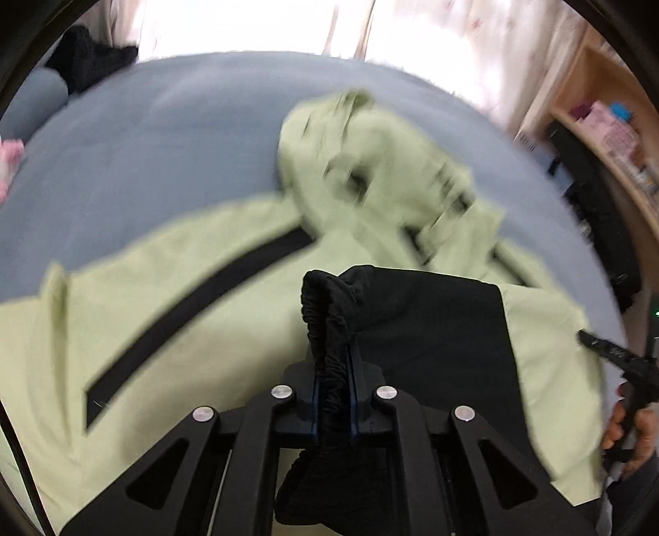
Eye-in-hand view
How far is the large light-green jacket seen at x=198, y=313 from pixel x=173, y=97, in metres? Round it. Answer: ~0.38 metres.
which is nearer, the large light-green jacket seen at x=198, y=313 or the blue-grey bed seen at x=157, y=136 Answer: The large light-green jacket.
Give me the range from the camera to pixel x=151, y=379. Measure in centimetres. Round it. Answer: ~9 centimetres.
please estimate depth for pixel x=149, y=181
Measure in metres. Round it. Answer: ~0.17 metres.
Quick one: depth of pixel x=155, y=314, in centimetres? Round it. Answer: ~11 centimetres.
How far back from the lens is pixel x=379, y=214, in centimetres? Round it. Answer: ~19 centimetres.
